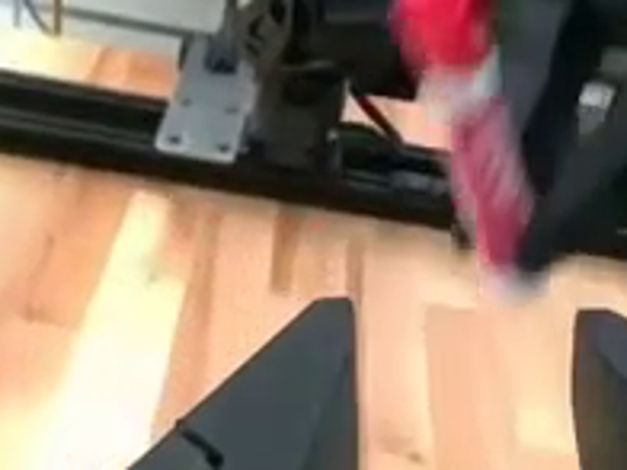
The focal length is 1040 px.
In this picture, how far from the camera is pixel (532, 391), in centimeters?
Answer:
54.3
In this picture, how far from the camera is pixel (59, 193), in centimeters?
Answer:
61.5
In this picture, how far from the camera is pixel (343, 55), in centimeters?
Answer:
60.7
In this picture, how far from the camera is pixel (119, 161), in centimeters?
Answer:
64.4
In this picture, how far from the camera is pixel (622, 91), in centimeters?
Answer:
30.3
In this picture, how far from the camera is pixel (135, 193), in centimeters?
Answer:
62.9
